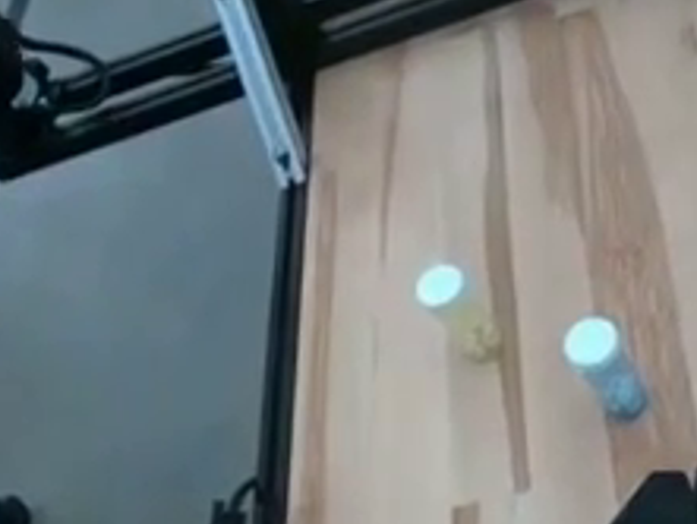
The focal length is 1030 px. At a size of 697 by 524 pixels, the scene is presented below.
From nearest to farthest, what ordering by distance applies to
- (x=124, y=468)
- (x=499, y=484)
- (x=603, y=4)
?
(x=499, y=484), (x=603, y=4), (x=124, y=468)

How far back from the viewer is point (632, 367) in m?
0.501

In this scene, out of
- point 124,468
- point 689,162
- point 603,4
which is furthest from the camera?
point 124,468

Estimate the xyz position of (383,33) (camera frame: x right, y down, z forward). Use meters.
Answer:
(0.030, -0.170, 0.801)

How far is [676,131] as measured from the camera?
612 mm

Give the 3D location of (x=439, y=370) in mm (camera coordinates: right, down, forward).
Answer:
(53, 63, 596)

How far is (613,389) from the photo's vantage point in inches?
19.36

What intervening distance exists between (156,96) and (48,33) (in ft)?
8.042

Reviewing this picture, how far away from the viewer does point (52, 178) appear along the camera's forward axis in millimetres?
2720

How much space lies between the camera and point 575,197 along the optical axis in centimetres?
62.2

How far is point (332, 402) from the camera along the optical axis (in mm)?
624

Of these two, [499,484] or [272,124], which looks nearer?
[499,484]

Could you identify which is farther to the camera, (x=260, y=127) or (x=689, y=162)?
(x=260, y=127)

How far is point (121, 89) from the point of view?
911 mm

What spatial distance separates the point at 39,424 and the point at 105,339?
208 millimetres

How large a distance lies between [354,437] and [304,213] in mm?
197

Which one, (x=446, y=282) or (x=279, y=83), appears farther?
(x=279, y=83)

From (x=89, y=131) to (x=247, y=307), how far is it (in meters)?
1.213

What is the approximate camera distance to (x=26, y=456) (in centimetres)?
215.9

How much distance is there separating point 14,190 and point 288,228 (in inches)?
85.44

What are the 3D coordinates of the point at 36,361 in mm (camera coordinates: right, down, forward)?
(-628, 213, 2321)

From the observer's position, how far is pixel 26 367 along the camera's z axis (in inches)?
91.50

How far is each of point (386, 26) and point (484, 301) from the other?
277mm
